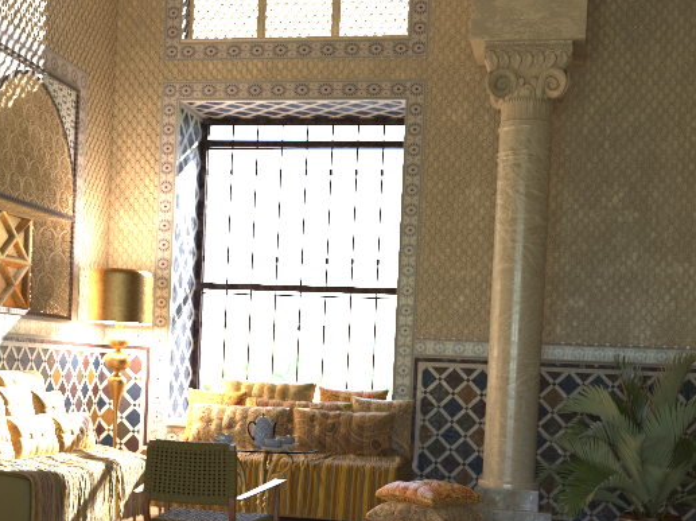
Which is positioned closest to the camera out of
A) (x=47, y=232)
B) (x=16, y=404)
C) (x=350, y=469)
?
(x=16, y=404)

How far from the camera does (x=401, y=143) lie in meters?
15.4

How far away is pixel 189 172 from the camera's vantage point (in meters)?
15.4

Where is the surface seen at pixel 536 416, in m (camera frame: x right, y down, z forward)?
(2.07, 1.71, 13.04)

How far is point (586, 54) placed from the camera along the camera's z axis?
1409 centimetres

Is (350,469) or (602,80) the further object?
(602,80)

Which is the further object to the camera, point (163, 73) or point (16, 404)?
point (163, 73)

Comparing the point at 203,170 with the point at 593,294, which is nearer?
the point at 593,294

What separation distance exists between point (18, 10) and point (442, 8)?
192 inches

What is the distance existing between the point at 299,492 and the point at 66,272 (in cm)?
375

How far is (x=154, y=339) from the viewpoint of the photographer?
48.3 feet

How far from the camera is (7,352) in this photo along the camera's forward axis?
40.3 feet

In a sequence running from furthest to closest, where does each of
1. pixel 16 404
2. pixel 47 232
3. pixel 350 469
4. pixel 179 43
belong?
1. pixel 179 43
2. pixel 47 232
3. pixel 350 469
4. pixel 16 404

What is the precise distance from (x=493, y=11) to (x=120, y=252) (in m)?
5.34

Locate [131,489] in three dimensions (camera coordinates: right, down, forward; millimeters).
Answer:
(-2247, 2361, 12108)

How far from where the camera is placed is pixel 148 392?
14.7 meters

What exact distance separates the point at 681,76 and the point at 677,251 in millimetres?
1960

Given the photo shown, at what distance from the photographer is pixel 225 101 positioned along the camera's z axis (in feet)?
48.9

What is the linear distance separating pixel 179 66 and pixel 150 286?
9.41 ft

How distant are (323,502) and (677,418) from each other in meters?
3.80

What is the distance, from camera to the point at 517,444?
1287 cm

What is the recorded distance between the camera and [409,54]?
47.5 feet

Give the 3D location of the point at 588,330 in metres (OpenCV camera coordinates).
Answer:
(2.76, 0.81, 13.76)
